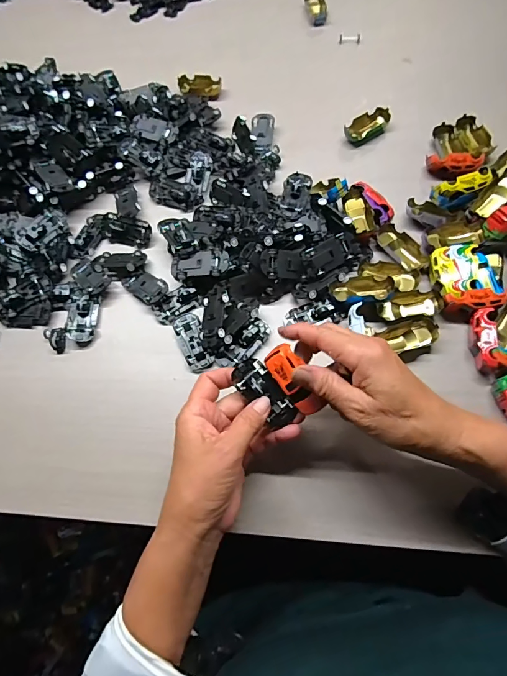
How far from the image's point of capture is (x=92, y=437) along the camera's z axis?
392mm

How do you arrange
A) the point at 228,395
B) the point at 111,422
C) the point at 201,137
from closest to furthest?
the point at 228,395 < the point at 111,422 < the point at 201,137

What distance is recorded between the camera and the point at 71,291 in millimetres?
436

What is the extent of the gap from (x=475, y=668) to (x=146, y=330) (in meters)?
0.37

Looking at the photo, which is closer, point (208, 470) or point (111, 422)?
point (208, 470)

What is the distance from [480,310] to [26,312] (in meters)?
0.49

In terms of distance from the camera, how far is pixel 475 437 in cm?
27.2

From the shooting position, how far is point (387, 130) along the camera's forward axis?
51.8 centimetres

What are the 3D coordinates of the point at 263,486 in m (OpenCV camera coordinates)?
(0.009, 0.136, 0.354)

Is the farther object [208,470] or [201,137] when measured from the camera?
[201,137]

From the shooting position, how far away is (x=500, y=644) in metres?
0.20

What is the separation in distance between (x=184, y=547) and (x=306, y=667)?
101 mm

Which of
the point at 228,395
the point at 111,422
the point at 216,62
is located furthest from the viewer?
the point at 216,62

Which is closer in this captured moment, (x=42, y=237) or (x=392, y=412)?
(x=392, y=412)

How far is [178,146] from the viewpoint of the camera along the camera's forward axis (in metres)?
0.50

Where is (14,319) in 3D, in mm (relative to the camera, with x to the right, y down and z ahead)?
(-270, -21, 435)

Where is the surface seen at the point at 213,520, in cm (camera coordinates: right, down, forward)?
(-2.9, 13.1, 27.8)

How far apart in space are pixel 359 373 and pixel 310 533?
0.15 metres

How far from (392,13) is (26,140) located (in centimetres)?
57.2

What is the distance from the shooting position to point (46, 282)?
442mm

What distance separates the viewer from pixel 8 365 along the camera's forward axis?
426 millimetres

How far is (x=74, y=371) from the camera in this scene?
16.41 inches

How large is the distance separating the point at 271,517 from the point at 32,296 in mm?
349
